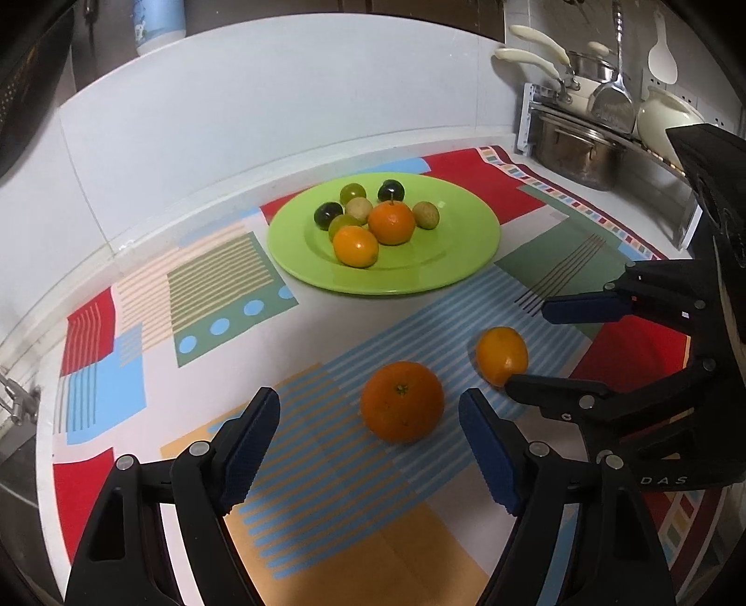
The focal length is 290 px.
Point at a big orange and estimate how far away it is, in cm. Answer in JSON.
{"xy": [402, 402], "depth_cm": 12.1}
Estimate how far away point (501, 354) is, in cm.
14.1
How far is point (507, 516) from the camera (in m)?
0.104
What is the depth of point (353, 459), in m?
0.132
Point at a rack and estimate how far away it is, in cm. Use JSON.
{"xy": [524, 120], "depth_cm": 40.2}
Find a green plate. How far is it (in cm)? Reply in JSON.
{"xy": [466, 242], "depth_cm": 23.0}
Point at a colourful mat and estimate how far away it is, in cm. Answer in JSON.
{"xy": [210, 289], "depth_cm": 22.6}
